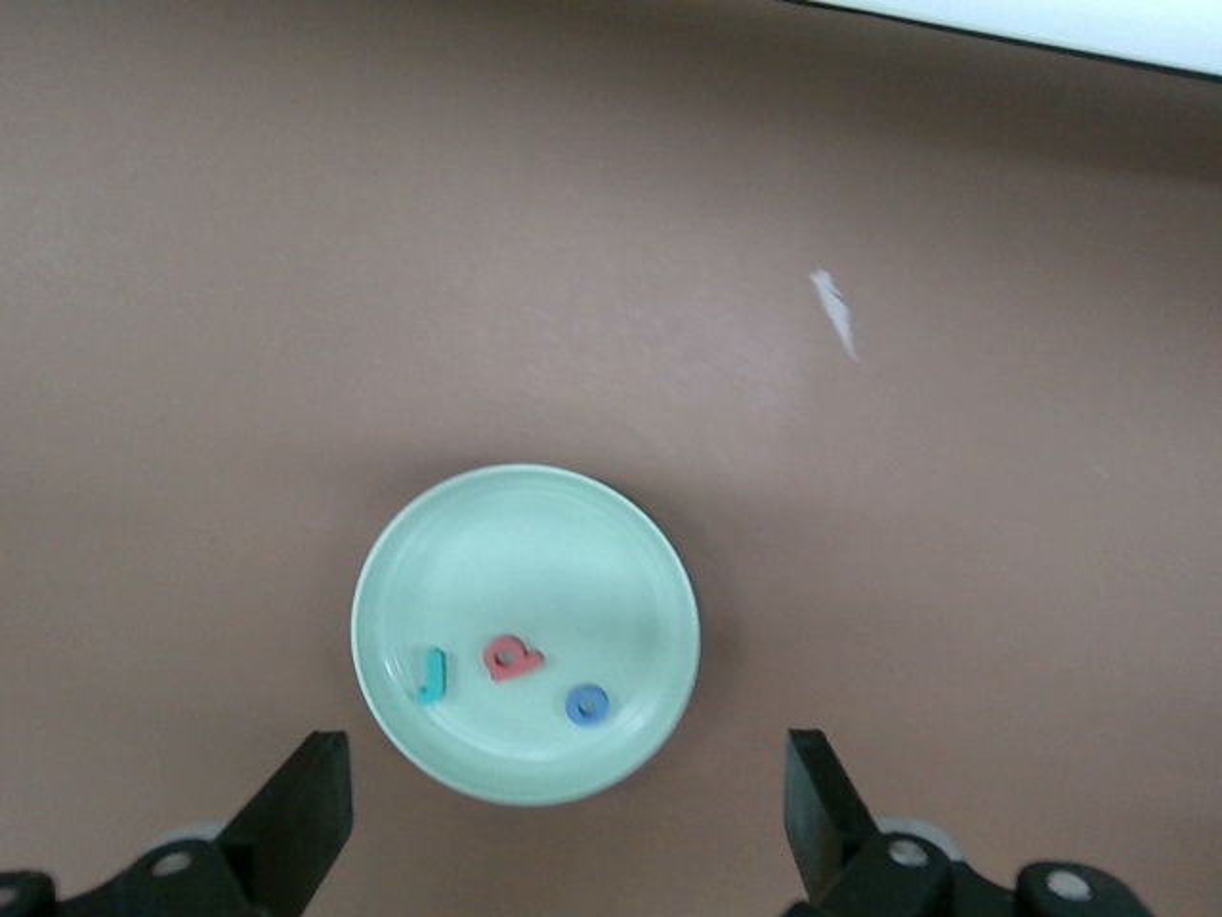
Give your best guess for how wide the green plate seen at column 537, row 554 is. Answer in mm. about 198 millimeters
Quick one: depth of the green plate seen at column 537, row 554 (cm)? about 43.8 centimeters
